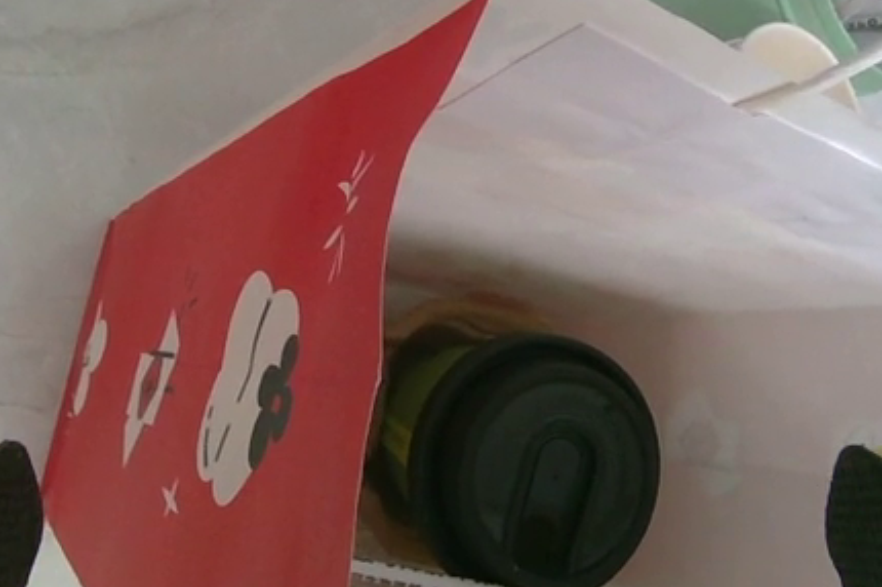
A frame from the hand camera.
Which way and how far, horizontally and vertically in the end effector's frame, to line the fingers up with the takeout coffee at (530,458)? right 1.3 in / down 4.6 in
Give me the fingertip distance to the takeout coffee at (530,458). 6.8 in
